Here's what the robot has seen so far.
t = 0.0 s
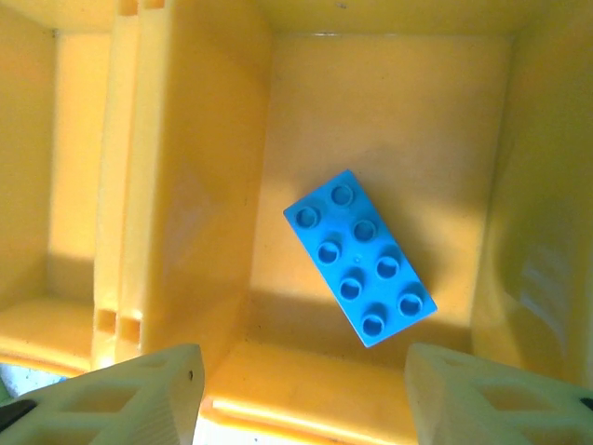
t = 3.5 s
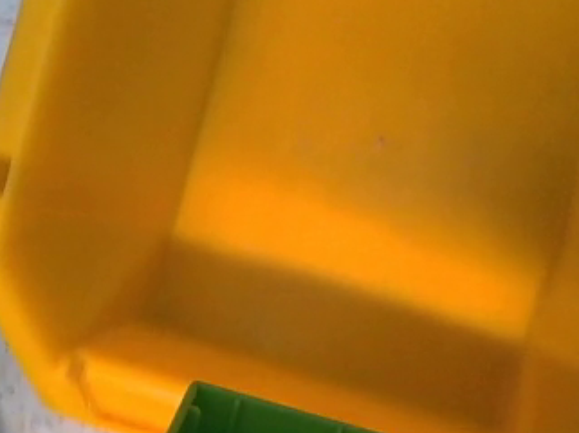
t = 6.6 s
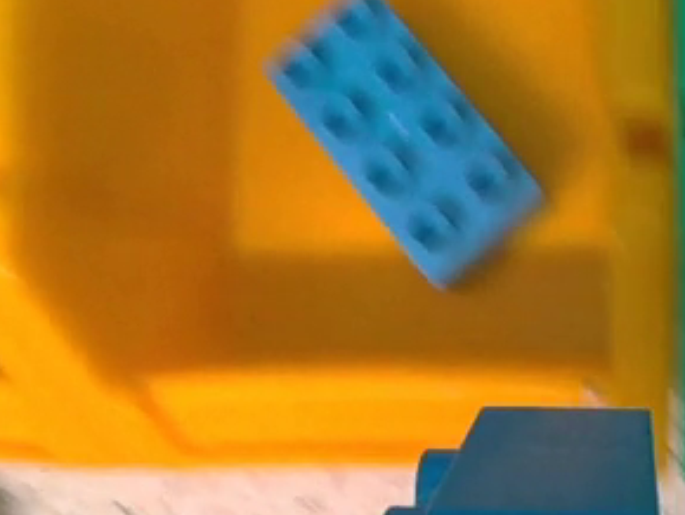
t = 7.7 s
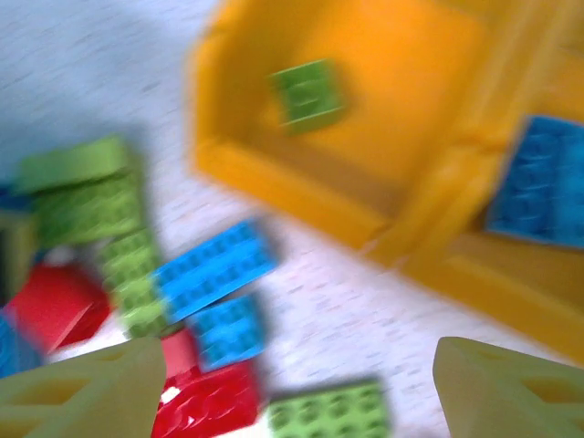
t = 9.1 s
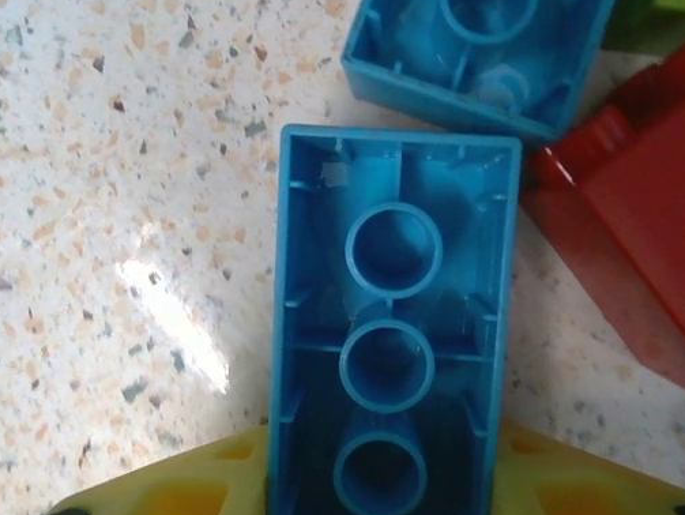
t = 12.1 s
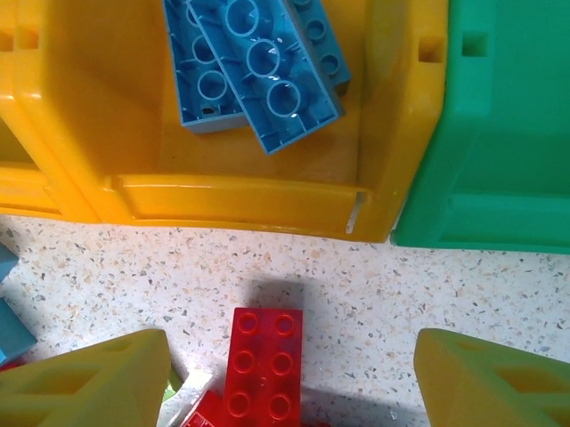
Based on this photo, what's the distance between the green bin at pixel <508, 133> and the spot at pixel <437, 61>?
Best guess: 95 millimeters.
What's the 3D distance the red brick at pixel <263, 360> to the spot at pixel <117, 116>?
116 millimeters
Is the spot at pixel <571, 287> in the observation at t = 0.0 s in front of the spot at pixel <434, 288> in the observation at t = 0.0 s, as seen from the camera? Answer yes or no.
Yes
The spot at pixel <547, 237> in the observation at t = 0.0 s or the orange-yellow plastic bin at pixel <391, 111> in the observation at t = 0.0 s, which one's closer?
The spot at pixel <547, 237> in the observation at t = 0.0 s, by the look of it.
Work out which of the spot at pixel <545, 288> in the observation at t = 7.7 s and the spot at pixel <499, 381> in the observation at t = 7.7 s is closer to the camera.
The spot at pixel <499, 381> in the observation at t = 7.7 s is closer to the camera.
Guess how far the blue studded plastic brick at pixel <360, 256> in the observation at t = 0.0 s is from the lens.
Estimated at 136 millimeters.
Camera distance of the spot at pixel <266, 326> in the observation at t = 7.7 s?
209 millimeters from the camera.
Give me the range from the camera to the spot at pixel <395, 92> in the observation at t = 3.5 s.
Somewhere near 190 millimeters.
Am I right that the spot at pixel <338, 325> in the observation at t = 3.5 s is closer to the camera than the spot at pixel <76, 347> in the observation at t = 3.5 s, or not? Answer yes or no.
No
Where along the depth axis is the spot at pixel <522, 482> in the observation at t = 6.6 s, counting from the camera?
The camera is 78 millimeters from the spot at pixel <522, 482> in the observation at t = 6.6 s.
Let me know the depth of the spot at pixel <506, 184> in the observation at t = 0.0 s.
About 131 millimeters from the camera.
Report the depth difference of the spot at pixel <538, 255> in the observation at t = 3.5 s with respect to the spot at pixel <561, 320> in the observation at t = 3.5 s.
Close to 28 millimeters.
